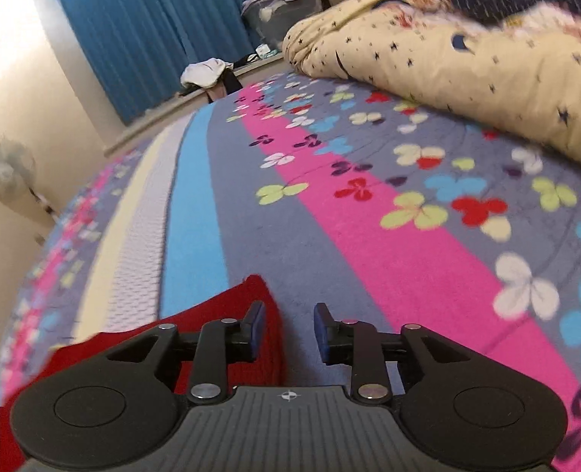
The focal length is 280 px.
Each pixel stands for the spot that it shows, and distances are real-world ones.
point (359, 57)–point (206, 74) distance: 1375 millimeters.
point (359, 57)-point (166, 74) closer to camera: Point (359, 57).
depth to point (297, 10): 1522 millimeters.
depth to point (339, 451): 39 millimeters.
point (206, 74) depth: 1597 millimeters.
